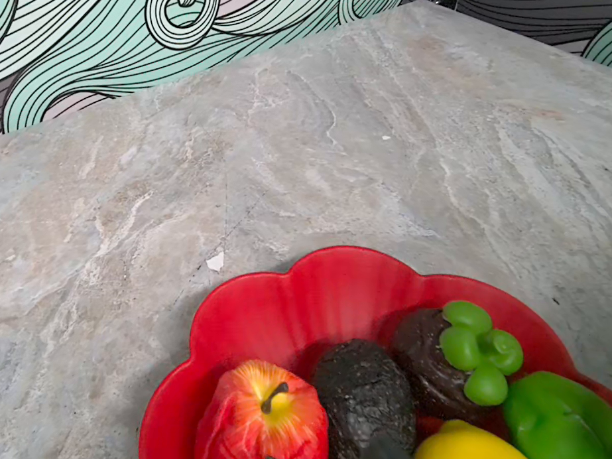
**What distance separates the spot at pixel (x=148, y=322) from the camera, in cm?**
33.5

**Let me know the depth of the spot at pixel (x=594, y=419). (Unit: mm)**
262

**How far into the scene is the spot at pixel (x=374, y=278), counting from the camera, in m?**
0.341

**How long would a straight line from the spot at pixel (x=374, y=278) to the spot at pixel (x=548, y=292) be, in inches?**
5.8

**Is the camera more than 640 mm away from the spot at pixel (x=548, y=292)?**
no

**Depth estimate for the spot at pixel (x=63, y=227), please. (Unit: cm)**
38.9

